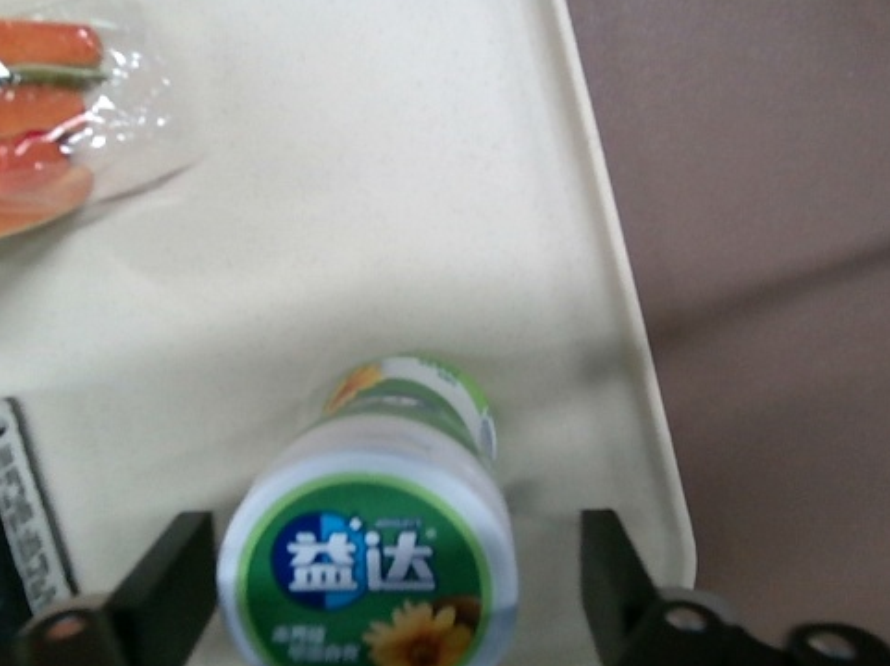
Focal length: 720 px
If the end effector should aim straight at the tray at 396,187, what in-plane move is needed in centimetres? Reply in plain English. Depth aside, aligning with the tray at 396,187 needs a move of 0.5 cm to the left and 7.3 cm up.
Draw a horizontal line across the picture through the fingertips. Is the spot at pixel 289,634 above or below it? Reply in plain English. In the picture, the spot at pixel 289,634 is below the fingertips.
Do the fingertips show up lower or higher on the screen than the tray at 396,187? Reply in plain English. The fingertips are lower in the image.
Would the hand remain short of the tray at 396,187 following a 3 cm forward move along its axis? yep
